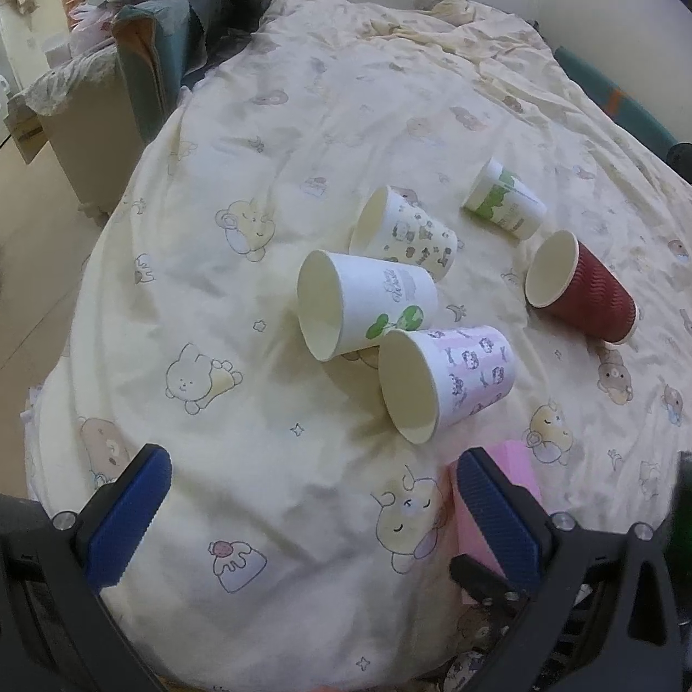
What would you say the width of the white cup at <352, 298> is?
(A) 10.0 cm (B) 3.2 cm (C) 5.6 cm (D) 1.8 cm
C
The white cup at <352, 298>: how long?
(A) 9.5 cm (B) 4.8 cm (C) 2.5 cm
A
What depth would a depth sensor at the camera report for the white cup at <352, 298>?
(A) 18.7 cm (B) 12.0 cm
A
